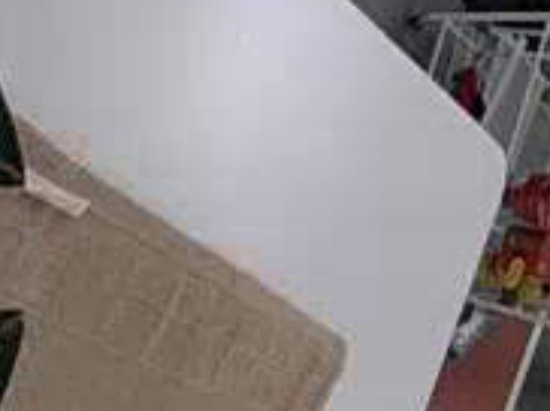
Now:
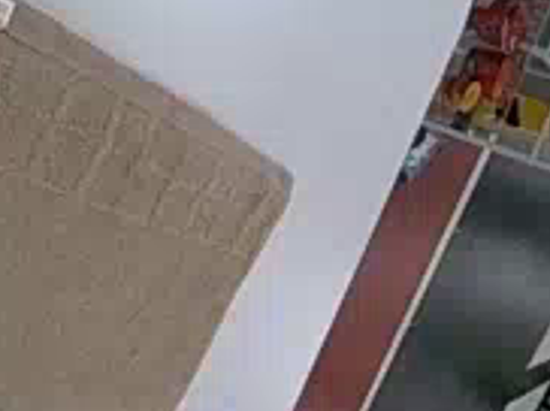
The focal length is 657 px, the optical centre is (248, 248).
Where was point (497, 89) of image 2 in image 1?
[540, 265]
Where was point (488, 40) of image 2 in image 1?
[525, 218]
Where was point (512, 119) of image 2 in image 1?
out of view
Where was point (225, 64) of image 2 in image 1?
[279, 237]
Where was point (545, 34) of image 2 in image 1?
out of view
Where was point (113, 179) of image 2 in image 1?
[175, 345]
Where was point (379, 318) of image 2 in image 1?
out of view
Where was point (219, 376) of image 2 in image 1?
out of view
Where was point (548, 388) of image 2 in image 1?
out of view
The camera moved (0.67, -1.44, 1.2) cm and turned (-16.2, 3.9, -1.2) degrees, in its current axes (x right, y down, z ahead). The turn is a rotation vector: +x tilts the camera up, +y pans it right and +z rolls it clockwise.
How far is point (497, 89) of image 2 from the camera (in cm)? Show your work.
In image 1: (540, 265)
Lens distortion: small
Corrected for the turn = (540, 265) rotated by (16.2, -3.9, 1.2) degrees = (498, 83)
Parallax in y = 83 − 89 = -6 px, too small to triangulate
Depth ≈ 153.6 cm
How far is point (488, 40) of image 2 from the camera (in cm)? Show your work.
In image 1: (525, 218)
Lens distortion: small
Corrected for the turn = (525, 218) rotated by (16.2, -3.9, 1.2) degrees = (489, 33)
Parallax in y = 33 − 40 = -7 px, too small to triangulate
Depth ≈ 148.5 cm
